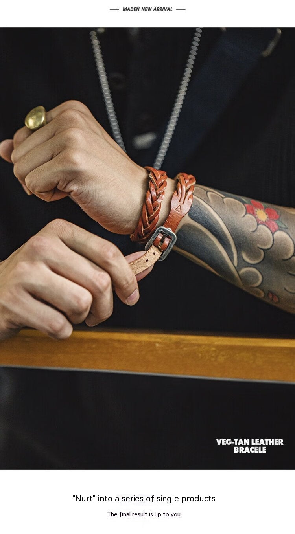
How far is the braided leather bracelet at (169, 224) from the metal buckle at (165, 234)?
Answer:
1.1 cm.
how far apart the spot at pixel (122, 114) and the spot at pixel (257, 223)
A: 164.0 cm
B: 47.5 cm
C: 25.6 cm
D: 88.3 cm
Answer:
C: 25.6 cm
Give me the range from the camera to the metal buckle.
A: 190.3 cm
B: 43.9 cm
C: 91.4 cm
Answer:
B: 43.9 cm
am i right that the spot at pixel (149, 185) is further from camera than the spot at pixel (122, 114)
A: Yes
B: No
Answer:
B: No
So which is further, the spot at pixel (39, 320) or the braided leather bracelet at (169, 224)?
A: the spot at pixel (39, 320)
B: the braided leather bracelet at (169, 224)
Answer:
B: the braided leather bracelet at (169, 224)
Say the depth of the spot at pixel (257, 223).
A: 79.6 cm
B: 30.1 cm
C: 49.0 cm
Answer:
C: 49.0 cm
